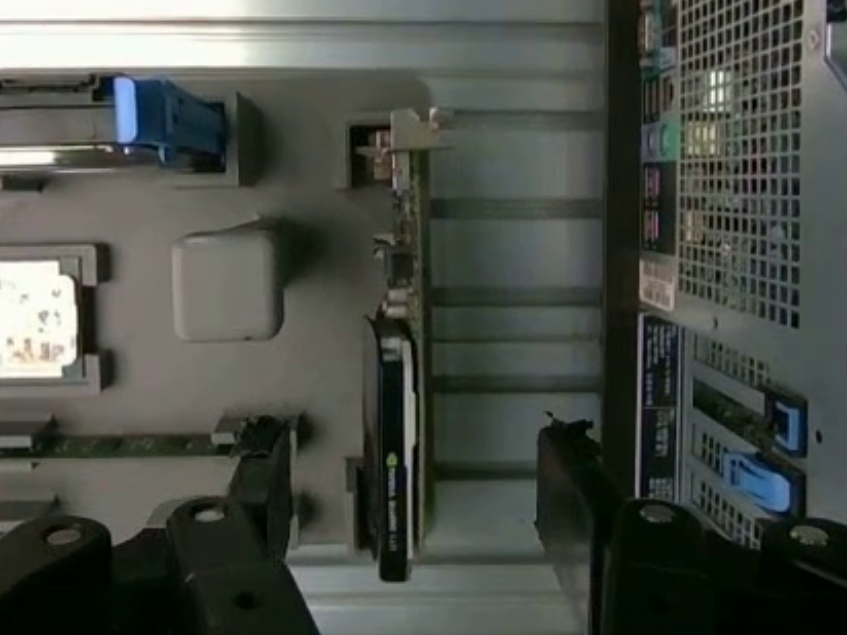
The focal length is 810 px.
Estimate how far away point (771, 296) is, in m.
0.238
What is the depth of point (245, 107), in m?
0.334
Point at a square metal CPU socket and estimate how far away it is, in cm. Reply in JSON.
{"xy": [31, 292], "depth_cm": 34.1}
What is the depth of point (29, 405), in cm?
35.6
